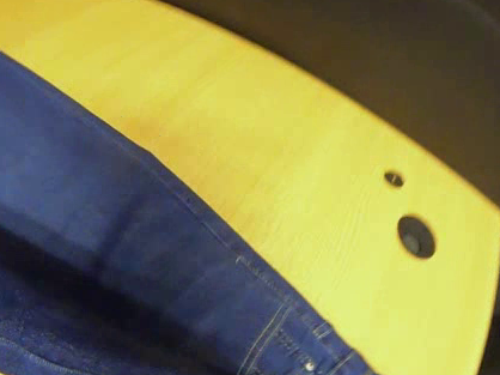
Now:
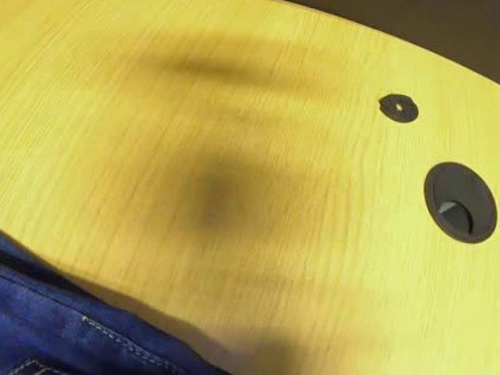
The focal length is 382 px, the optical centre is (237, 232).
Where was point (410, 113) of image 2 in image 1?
[400, 183]
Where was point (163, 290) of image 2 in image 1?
[261, 235]
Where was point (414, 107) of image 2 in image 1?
[403, 179]
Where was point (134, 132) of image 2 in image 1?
[257, 155]
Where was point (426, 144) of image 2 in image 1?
[404, 203]
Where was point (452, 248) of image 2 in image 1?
[405, 262]
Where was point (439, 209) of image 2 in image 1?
[403, 238]
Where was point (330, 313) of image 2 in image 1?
[338, 269]
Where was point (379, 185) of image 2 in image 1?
[373, 215]
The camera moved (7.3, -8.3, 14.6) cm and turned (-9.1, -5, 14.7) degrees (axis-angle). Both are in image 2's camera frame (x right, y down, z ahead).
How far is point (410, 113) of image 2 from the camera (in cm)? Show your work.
Same point in image 1: (400, 183)
Lens distortion: too large to triangulate
Estimated depth ≈ 21.6 cm
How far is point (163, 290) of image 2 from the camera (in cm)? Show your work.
Same point in image 1: (261, 235)
Lens distortion: too large to triangulate
Estimated depth ≈ 16.2 cm
